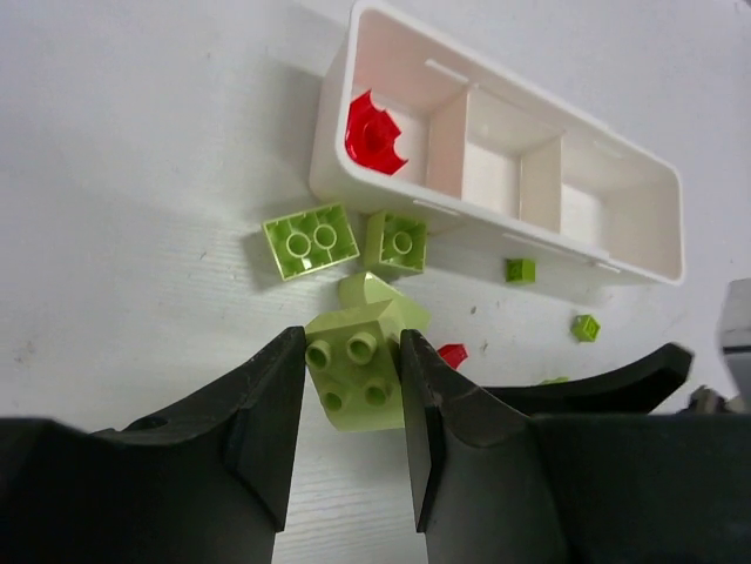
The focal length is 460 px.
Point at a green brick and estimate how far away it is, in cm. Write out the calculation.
Pixel: (313, 240)
Endpoints: (272, 252), (350, 226)
Apparent span = √((350 − 272)² + (252 − 226)²) = 82 px
True span ≈ 4.5 cm
Distance = focal length × true span ÷ apparent span = 460 × 4.5 ÷ 82 = 25.2 cm
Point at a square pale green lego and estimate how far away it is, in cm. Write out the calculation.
Pixel: (353, 343)
Endpoints: (354, 308), (354, 430)
Apparent span = 430 − 308 = 122 px
True span ≈ 4.3 cm
Distance = focal length × true span ÷ apparent span = 460 × 4.3 ÷ 122 = 16.2 cm
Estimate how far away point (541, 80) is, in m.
0.390
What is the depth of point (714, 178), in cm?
52.6
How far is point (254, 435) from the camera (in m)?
0.084
